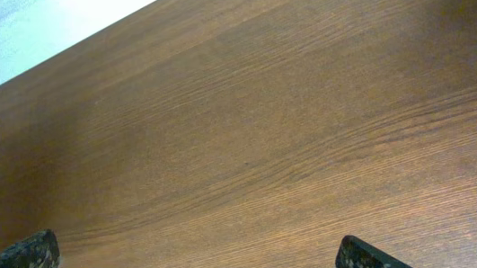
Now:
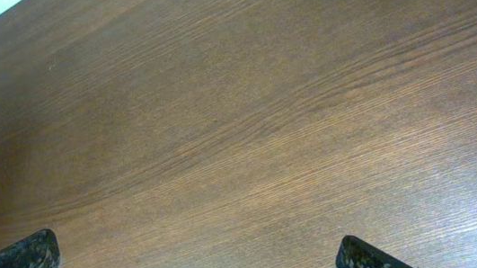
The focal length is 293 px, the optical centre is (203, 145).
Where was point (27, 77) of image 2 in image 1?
[75, 109]
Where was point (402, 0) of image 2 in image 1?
[430, 64]
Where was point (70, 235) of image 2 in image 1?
[98, 261]
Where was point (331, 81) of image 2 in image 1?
[359, 134]
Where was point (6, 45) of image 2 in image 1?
[60, 80]
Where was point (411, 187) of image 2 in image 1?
[442, 245]
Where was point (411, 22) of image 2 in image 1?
[439, 85]
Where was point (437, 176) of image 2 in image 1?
[469, 237]
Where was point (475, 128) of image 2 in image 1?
out of view
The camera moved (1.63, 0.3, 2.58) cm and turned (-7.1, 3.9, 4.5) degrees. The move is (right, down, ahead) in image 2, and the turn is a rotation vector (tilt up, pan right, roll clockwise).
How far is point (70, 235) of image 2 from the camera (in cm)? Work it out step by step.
Match in image 1: (98, 261)
Lens distortion: small
Without the rotation = (98, 261) rotated by (7.1, -3.9, -4.5) degrees = (88, 232)
Disparity in x = 88 - 70 = 18 px
Pixels from centre = 88 - 203 = -115 px
Depth = (focal length × move right - pixels from centre × move ahead) / disparity = (293 × 1.63 - (-115) × 2.58) / 18 = (477.59 - (-296.7)) / 18 = 774.29 / 18 = 43.0 cm
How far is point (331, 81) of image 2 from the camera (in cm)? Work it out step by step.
Match in image 1: (359, 134)
Lens distortion: small
Without the rotation = (359, 134) rotated by (7.1, -3.9, -4.5) degrees = (334, 87)
Disparity in y = 87 - 81 = 6 px, too small to triangulate
Depth by eye ≈ 35.0 cm
